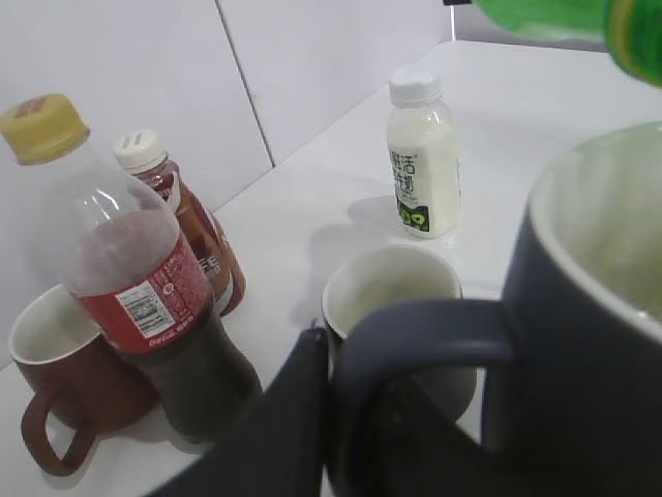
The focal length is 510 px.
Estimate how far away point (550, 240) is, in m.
0.079
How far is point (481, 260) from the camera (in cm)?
41.4
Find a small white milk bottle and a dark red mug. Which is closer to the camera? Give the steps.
Small white milk bottle: at (423, 155), depth ≈ 39.7 cm
Dark red mug: at (62, 362), depth ≈ 31.0 cm
Comparison: 31.0 < 39.7
Answer: dark red mug
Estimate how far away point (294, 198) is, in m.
0.535
